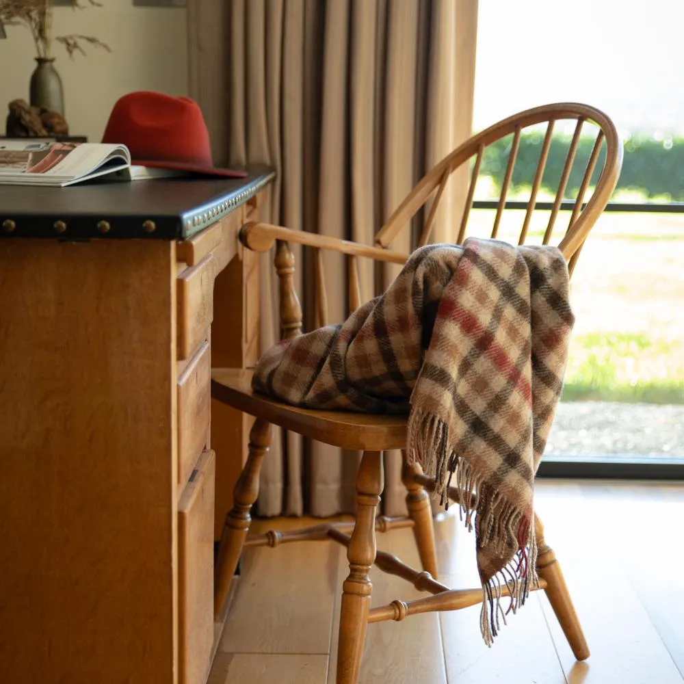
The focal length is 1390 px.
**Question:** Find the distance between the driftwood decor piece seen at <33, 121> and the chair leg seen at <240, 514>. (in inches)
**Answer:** The distance is about 38.7 inches.

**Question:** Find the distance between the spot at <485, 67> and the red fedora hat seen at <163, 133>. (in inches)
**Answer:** The distance is about 43.3 inches.

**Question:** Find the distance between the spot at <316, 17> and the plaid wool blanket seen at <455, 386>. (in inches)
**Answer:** The distance is about 48.7 inches.

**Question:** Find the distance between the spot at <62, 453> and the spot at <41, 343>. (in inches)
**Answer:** The distance is about 6.8 inches.

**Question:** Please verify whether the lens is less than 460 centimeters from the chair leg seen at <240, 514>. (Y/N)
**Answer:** Y.

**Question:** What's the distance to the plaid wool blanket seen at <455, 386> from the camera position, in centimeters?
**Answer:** Approximately 234.9 centimeters.

